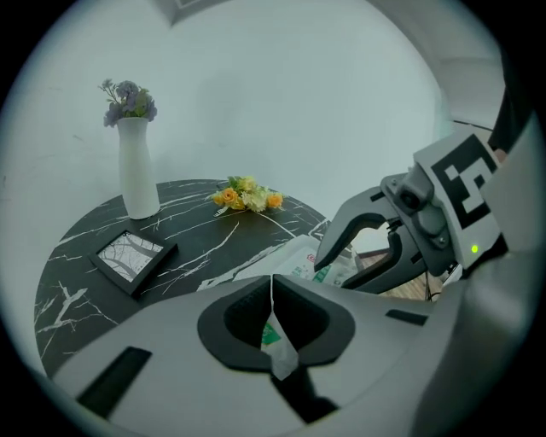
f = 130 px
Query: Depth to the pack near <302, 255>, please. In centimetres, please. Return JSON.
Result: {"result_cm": 17.5}
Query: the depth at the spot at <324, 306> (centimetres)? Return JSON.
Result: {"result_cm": 5.4}
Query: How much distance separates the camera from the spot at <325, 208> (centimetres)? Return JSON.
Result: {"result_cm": 83.8}
